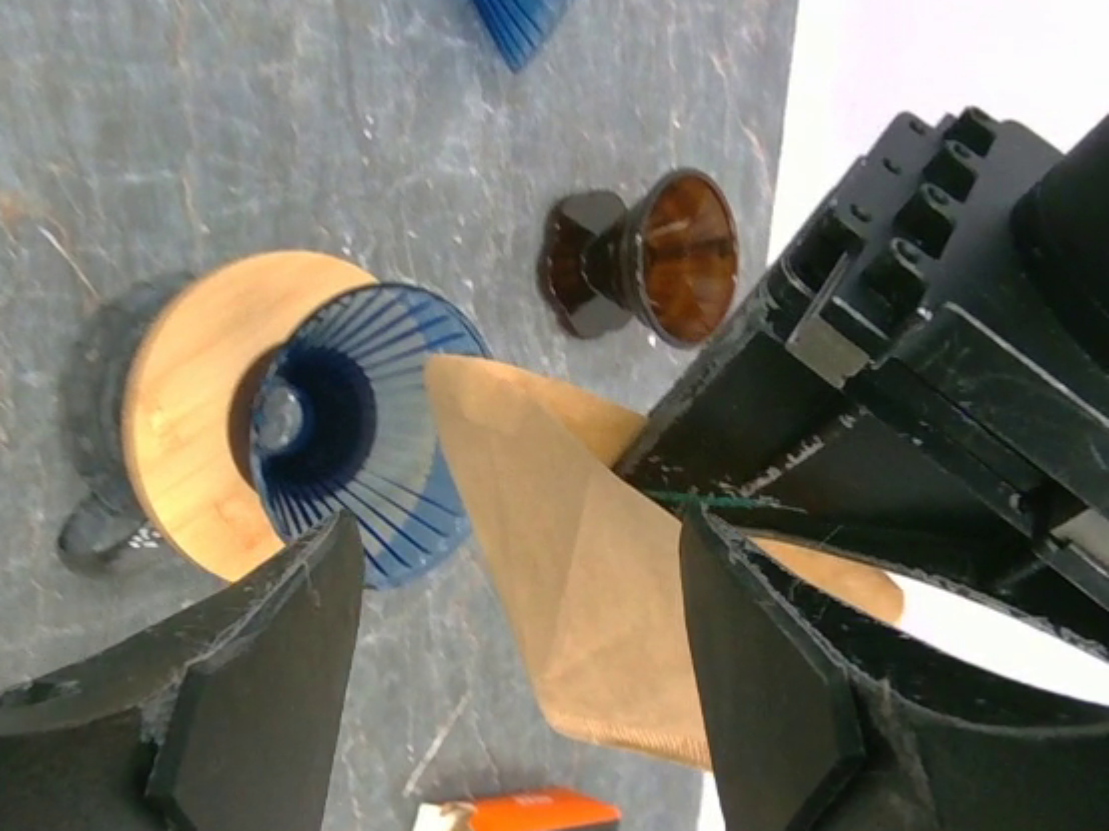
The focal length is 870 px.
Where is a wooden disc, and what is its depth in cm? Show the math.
Location: (236, 314)
Edge pixels: (176, 545), (276, 252)
Apparent size = √((276 − 176)² + (545 − 252)²) = 310 px
True size ≈ 10.2 cm
Distance = focal length × true size / apparent size = 870 × 10.2 / 310 = 28.6 cm
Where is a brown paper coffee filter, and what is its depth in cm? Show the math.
Location: (578, 538)
Edge pixels: (520, 370), (656, 756)
Apparent size = √((656 − 520)² + (756 − 370)²) = 409 px
True size ≈ 9.7 cm
Distance = focal length × true size / apparent size = 870 × 9.7 / 409 = 20.6 cm
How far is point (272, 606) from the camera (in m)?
0.101
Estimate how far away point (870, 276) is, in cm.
11.1
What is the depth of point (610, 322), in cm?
57.6
